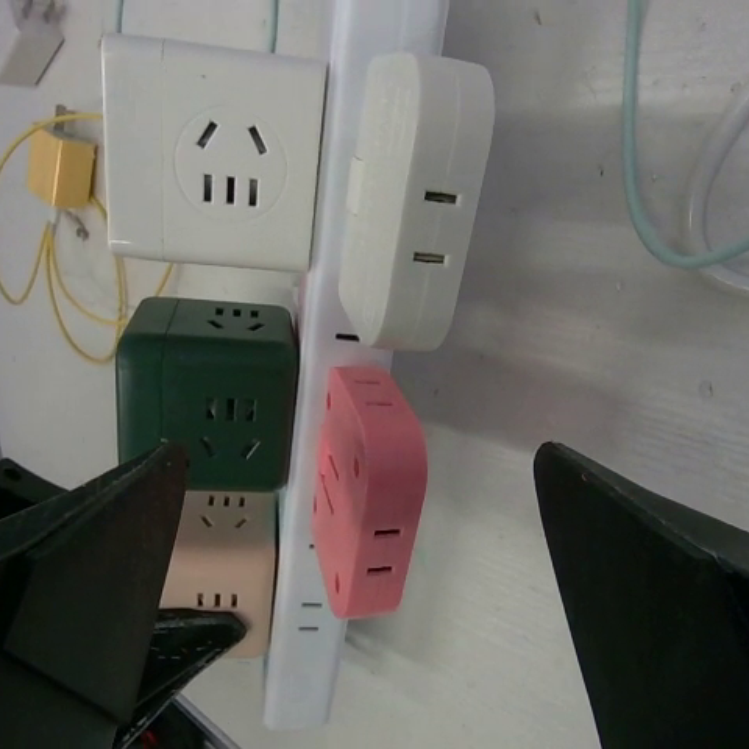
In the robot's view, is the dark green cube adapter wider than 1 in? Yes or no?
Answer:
yes
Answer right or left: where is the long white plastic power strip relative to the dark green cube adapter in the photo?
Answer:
right
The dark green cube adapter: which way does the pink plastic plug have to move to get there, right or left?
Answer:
left
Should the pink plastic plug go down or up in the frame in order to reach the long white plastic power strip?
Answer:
up
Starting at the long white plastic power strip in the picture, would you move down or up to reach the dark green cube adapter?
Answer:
down
